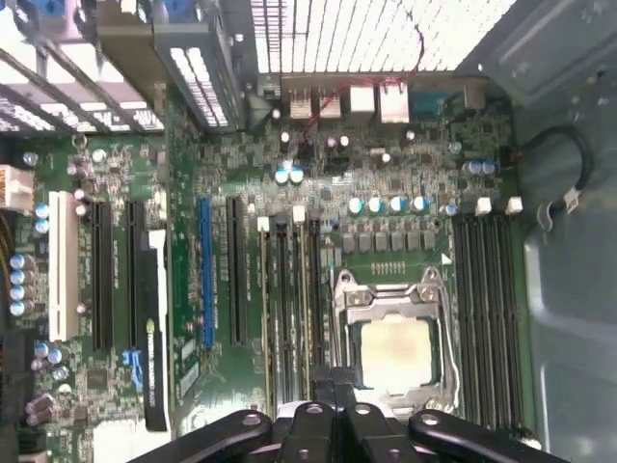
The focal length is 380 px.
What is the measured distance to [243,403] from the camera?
234mm

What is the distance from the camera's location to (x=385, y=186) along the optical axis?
0.248m

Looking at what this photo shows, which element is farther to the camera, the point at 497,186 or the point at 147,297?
the point at 497,186

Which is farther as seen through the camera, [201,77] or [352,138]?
[352,138]

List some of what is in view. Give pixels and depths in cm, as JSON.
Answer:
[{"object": "square metal processor socket", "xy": [389, 349], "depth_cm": 23.4}, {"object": "thin green ram", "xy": [263, 318], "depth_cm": 23.5}]

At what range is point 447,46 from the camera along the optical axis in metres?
0.193

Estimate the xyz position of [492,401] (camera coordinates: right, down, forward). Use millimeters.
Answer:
(117, 104, 240)

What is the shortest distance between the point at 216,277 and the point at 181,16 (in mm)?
147

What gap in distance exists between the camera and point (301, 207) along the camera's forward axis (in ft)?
0.742

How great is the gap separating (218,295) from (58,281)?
0.091 metres

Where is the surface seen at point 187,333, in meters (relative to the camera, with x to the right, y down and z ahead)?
(-0.059, 0.048, 0.189)

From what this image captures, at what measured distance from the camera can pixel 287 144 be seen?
24.1cm

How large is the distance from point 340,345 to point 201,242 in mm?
106

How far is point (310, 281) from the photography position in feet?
0.786

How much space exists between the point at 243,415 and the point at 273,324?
0.439 ft

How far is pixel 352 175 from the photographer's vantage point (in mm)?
247

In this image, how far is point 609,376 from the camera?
190 millimetres

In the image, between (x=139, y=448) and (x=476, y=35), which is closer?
(x=476, y=35)
